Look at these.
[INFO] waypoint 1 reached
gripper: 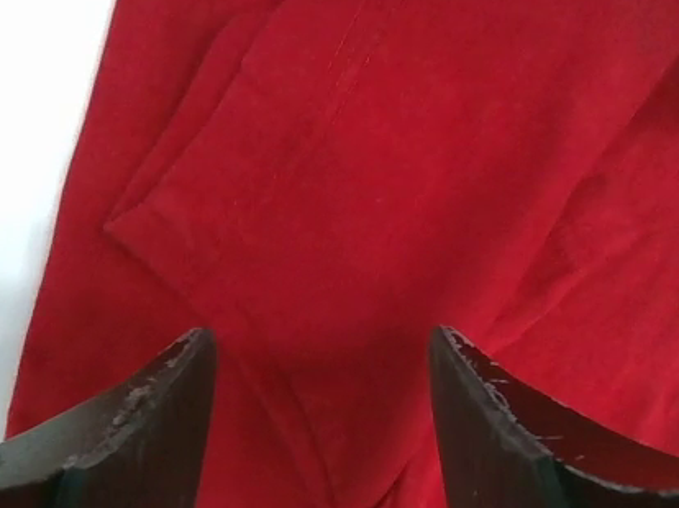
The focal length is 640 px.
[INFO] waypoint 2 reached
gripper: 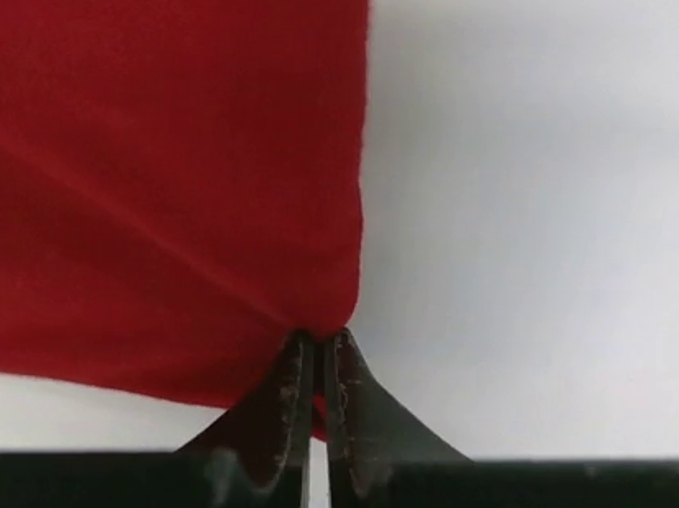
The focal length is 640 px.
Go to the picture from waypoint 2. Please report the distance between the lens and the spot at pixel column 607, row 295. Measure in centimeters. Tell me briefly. Maybe 13.1 cm.
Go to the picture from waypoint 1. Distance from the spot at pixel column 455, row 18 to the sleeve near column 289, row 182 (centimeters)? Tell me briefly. Around 6.1 cm, point to point.
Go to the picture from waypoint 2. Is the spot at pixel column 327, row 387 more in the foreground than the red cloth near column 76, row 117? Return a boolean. true
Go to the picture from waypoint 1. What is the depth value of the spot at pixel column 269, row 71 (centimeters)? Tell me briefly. Close to 16.5 cm.
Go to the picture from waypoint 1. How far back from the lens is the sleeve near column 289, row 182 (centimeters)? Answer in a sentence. Its depth is about 16.7 cm.
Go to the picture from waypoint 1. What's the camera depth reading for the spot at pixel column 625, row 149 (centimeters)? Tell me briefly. Estimated at 19.0 cm.
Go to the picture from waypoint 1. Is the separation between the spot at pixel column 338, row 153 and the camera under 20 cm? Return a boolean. true
